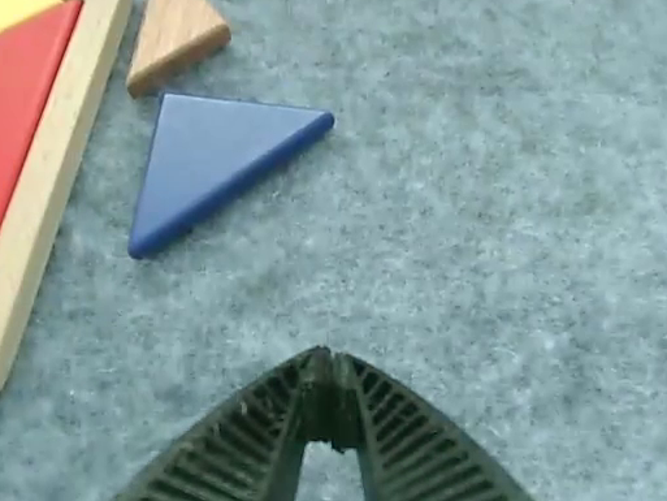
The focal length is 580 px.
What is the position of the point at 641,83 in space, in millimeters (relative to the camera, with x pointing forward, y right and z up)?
(175, 95, 51)

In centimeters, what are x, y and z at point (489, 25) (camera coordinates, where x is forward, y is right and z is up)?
(18.3, 4.9, 7.1)

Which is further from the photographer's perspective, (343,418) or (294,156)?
(294,156)

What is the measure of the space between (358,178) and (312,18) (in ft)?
0.18

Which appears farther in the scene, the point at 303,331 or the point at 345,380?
the point at 303,331

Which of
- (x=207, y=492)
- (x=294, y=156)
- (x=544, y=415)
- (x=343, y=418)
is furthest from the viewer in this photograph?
(x=294, y=156)

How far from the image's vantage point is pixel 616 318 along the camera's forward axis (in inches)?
5.94

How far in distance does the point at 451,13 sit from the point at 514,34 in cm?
2.1

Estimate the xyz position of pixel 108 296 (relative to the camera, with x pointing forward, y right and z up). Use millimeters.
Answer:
(157, -58, -12)

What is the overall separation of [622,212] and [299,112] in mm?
94

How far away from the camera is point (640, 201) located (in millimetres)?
162

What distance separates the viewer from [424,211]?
16.2 cm

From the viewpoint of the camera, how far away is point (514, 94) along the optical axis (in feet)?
0.57

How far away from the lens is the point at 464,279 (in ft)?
0.51

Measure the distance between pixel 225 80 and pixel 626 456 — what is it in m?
0.15

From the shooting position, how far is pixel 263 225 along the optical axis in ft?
0.53

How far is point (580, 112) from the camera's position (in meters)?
0.17

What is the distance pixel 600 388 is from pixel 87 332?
13.1 centimetres

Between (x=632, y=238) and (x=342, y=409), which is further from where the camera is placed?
(x=632, y=238)

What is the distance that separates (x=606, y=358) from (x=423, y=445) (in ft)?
0.26

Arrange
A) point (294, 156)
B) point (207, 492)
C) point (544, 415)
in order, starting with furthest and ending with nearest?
point (294, 156) → point (544, 415) → point (207, 492)

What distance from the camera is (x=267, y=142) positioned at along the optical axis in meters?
0.16

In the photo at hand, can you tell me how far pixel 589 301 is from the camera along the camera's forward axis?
0.15 metres
